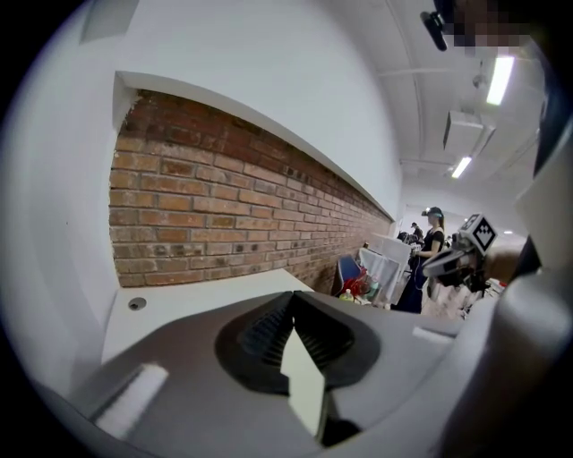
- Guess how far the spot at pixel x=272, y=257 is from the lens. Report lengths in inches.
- About 28.9 in.
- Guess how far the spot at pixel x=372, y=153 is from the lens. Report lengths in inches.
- About 40.4 in.
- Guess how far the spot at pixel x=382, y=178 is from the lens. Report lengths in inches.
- About 57.1 in.
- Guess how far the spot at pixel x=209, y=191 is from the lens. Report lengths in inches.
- About 17.6 in.
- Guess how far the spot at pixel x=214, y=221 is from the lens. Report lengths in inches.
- About 19.1 in.
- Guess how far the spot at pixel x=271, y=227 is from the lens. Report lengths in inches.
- About 26.9 in.
